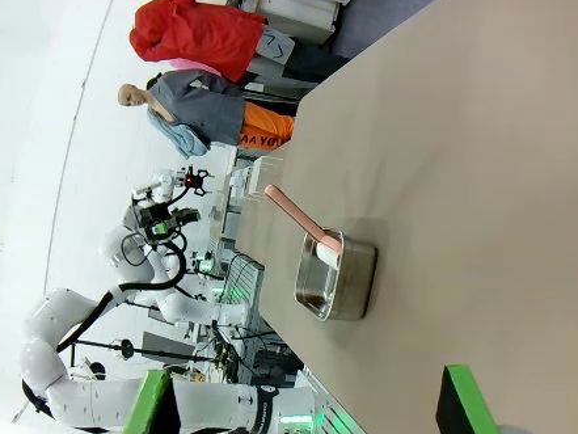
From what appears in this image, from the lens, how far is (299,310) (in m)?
0.92

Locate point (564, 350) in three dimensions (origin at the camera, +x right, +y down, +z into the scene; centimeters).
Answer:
(20.2, 9.6, 29.9)

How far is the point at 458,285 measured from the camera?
44.9cm

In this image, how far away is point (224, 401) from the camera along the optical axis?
1030mm

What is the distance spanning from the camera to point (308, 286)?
2.574 ft

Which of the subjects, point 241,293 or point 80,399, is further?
point 241,293

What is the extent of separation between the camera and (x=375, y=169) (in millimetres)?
710

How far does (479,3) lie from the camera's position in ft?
1.66

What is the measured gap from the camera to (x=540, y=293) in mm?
339

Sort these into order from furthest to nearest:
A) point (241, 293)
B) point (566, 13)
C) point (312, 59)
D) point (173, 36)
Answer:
point (312, 59), point (173, 36), point (241, 293), point (566, 13)

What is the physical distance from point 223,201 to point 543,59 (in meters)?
4.24

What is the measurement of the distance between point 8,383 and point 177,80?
338.8 cm

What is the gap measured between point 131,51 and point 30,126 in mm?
1181

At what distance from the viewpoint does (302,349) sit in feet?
2.83

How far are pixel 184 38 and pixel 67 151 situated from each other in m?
1.81

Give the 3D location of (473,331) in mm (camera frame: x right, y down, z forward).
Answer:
(171, 104, 409)
